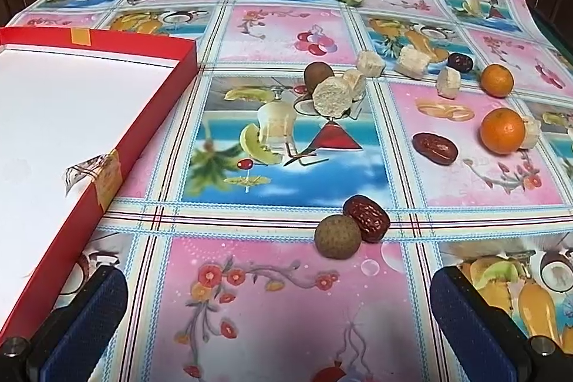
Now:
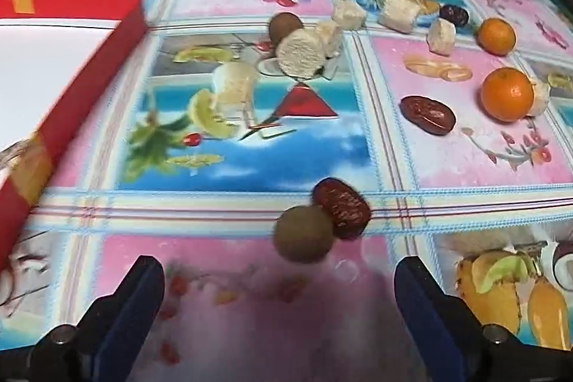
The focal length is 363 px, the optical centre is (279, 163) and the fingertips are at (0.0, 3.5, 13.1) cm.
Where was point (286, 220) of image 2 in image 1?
[323, 227]
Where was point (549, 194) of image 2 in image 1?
[538, 213]
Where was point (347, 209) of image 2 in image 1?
[371, 218]
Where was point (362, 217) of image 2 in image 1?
[383, 225]
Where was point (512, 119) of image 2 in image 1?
[507, 151]
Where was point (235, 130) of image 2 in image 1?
[280, 158]
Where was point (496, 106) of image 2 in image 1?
[493, 141]
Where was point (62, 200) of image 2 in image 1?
[132, 208]
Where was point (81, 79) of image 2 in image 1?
[148, 110]
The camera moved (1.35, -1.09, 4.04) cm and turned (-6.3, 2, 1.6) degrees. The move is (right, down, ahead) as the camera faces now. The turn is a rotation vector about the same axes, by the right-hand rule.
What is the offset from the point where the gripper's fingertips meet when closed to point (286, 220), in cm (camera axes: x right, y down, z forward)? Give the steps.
In image 1: (323, 227)
Lens distortion: small
With the camera's turn undone = (323, 227) rotated by (6.3, -2, -1.6) degrees = (311, 185)
Parallax in y = 185 - 220 = -35 px
Pixels from centre = 185 - 163 = 22 px
Depth = (focal length × move down - pixels from centre × move ahead) / parallax = (363 × (-1.09) - 22 × 4.04) / (-35) = (-395.67 - 88.88) / (-35) = -484.55 / (-35) = 13.8 cm
Right of the camera = (x - centre x) × depth / focal length = (286 - 279) × 13.8 / 363 = 0.3 cm
Down from the camera = (y - centre y) × depth / focal length = (220 - 163) × 13.8 / 363 = 2.2 cm
From the fingertips = (right, down, depth) - fingertips = (0.3, 2.2, 13.8) - (0.0, 3.5, 13.1) = (0.3, -1.3, 0.7) cm
Between the fingers? maybe
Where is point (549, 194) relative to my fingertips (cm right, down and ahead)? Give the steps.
In image 1: (538, 213)
Lens distortion: noticeable, but triangulation still works here
With the camera's turn undone = (538, 213) rotated by (6.3, -2, -1.6) degrees = (518, 165)
Parallax in x = 518 - 549 = -31 px
Pixels from centre = 518 - 279 = 239 px
Depth = (focal length × move right - pixels from centre × move ahead) / parallax = (363 × 1.35 - 239 × 4.04) / (-31) = (490.05 - 965.56) / (-31) = -475.51 / (-31) = 15.3 cm
Right of the camera ≈ 14.3 cm
Down from the camera ≈ 1.7 cm
From the fingertips = (right, down, depth) - fingertips = (14.3, 1.7, 15.3) - (0.0, 3.5, 13.1) = (14.3, -1.8, 2.2) cm
Between the fingers? no
